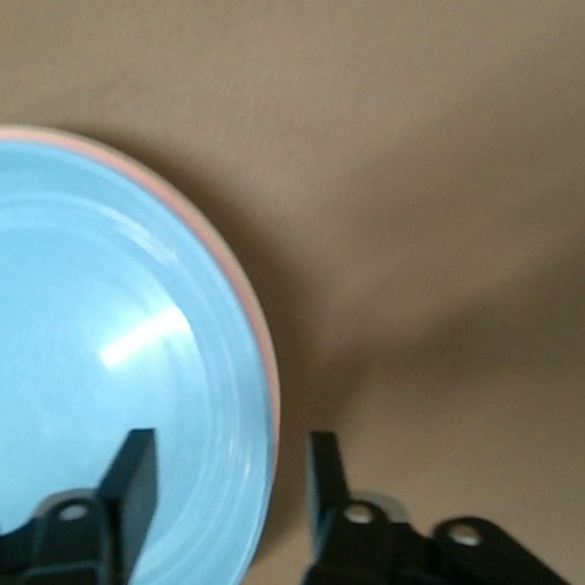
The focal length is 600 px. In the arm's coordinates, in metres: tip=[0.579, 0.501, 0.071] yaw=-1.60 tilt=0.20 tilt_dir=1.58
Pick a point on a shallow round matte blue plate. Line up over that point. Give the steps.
Shallow round matte blue plate: at (14, 301)
Spot straight below the gripper: (271, 398)
Gap right in the picture ≈ -0.111 m
Gap up in the picture ≈ 0.029 m
Picture right, in the arm's axes = (cos(yaw), sin(yaw)) = (cos(-1.60), sin(-1.60)) = (-0.029, -1.000)
Picture up, in the arm's axes = (-sin(yaw), cos(yaw)) = (1.000, -0.029)
Move = gap right · picture right + gap up · picture up = -0.111 · (-0.029, -1.000) + 0.029 · (1.000, -0.029) = (0.032, 0.110) m
New position = tip + move = (0.579, 0.501) + (0.032, 0.110) = (0.611, 0.611) m
Length of the move = √(0.032² + 0.110²) = 0.115 m
Lined up before moving (within 0.02 m)? 0.115 ≥ 0.02, so no
